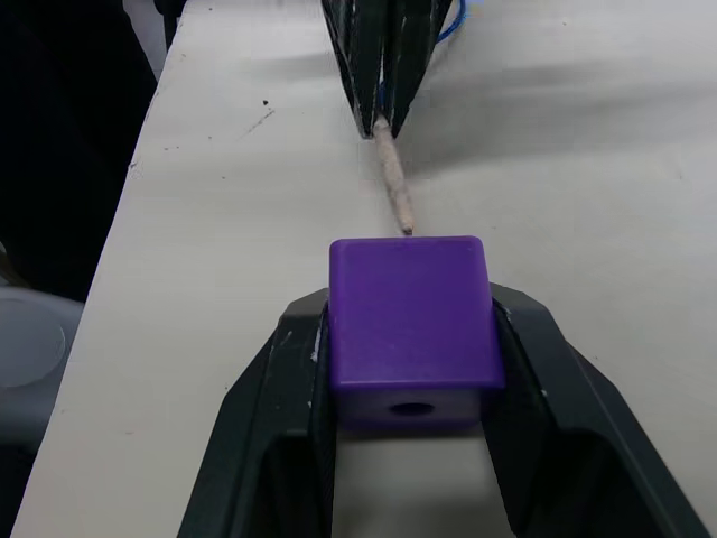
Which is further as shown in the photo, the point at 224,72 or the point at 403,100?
the point at 224,72

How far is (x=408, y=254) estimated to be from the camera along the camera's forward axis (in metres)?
0.081

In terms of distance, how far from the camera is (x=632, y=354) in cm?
9.8

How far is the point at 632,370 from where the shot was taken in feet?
0.314

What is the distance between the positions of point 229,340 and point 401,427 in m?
0.046

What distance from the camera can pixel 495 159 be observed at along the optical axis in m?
0.139

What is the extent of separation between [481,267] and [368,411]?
0.033 m

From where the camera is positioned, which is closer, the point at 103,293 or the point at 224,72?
the point at 103,293

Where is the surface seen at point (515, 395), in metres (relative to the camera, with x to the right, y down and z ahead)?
(0.024, 0.020, 0.067)

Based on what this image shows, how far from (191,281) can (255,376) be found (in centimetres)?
5.9

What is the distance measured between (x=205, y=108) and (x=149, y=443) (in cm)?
12.4

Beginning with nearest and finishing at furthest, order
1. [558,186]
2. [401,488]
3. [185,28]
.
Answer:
[401,488]
[558,186]
[185,28]

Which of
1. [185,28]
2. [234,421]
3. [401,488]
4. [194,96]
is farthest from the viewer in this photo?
[185,28]

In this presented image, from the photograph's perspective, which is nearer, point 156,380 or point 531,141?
point 156,380

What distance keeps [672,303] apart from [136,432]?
0.128 meters

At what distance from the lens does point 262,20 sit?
0.694 feet

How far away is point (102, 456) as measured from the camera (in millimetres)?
91

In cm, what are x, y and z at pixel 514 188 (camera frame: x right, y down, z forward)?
(4.7, -2.3, 13.1)

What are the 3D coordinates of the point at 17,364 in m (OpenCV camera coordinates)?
(-0.196, 0.056, 0.249)

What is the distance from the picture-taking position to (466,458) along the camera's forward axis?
0.085 metres

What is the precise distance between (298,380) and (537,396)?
0.111 ft

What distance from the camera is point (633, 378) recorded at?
0.095m

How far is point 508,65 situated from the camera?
0.171 m
